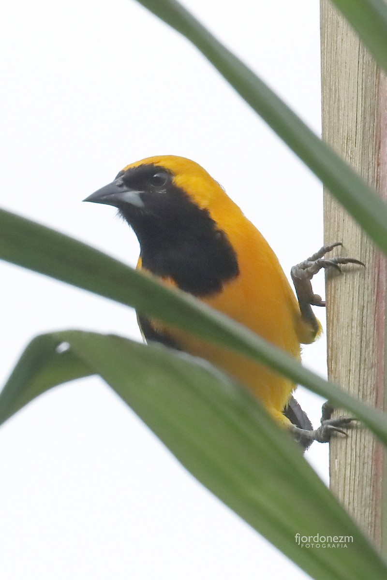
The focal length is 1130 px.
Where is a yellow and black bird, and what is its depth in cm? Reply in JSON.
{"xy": [219, 273], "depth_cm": 43.5}
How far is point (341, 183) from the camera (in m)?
0.206
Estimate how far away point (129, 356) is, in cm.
20.1
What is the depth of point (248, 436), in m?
0.202
